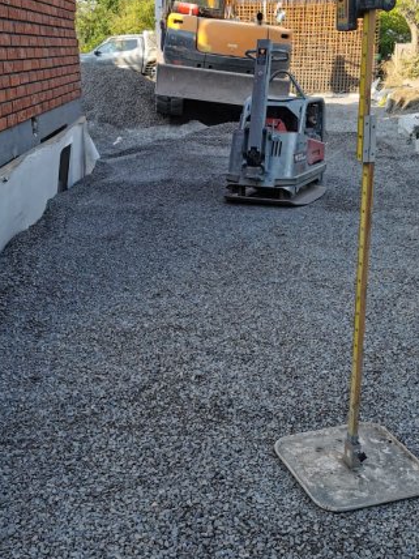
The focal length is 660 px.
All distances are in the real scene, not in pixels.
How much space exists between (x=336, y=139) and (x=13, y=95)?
8.23 meters

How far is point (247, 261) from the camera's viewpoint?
18.2ft

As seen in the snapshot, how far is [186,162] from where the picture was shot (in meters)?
9.49

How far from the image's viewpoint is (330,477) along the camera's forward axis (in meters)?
2.73

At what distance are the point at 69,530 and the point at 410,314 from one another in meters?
2.85

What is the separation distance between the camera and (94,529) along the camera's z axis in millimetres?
2447

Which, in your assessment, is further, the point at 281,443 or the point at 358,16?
the point at 281,443

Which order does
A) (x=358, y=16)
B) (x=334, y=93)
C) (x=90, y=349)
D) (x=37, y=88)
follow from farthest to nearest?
(x=334, y=93) > (x=37, y=88) > (x=90, y=349) > (x=358, y=16)

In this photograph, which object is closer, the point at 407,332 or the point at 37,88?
the point at 407,332

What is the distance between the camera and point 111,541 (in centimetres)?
239

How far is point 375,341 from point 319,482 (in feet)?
5.09

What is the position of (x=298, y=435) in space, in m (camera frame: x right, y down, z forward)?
(0.42, 0.73, 3.05)

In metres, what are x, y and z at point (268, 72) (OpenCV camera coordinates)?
(0.60, -2.12, 6.73)

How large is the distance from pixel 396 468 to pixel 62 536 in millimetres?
1408

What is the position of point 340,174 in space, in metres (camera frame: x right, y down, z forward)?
(1.87, -1.50, 9.33)

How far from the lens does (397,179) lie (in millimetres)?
8886

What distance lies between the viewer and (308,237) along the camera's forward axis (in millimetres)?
6254

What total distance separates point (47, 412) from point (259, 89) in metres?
4.63

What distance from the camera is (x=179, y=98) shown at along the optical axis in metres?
13.0

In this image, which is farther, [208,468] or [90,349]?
[90,349]

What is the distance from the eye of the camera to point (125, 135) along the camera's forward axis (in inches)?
510

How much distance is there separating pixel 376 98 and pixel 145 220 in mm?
13743

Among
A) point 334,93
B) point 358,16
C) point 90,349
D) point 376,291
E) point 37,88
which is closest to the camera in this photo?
point 358,16
